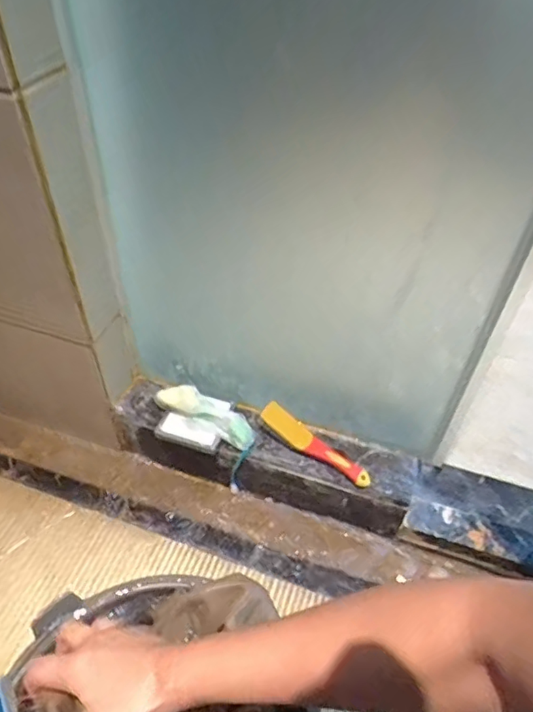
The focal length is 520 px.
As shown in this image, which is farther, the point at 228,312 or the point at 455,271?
the point at 228,312

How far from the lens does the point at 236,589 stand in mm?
465

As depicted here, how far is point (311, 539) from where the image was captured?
0.70 metres

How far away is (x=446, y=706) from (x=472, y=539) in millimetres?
386

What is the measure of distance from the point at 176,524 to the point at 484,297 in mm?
499

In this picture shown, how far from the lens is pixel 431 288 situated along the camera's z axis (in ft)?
1.67

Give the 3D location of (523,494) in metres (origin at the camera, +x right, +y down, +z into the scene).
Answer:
(0.360, 0.194, 0.726)

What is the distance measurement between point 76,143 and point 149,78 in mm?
96

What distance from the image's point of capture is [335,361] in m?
0.64

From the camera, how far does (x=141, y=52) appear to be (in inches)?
19.24

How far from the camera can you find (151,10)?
0.46 meters

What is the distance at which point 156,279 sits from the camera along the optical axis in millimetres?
650

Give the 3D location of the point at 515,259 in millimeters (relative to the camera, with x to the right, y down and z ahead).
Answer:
(229, -88, 475)

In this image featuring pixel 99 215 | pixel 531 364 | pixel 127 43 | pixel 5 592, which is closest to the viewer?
pixel 127 43

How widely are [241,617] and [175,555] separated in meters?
0.24

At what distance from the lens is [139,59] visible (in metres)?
0.49

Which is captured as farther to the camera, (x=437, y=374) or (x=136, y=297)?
(x=136, y=297)

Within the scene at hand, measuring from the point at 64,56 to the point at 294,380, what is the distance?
1.404 feet

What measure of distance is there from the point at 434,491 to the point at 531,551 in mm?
138

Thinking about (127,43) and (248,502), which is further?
(248,502)

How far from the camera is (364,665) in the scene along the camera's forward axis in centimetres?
32.4

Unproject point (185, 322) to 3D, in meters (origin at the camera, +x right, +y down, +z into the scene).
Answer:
(-0.106, -0.043, 0.677)

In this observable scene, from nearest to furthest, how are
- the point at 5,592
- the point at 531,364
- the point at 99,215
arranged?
the point at 99,215 < the point at 5,592 < the point at 531,364
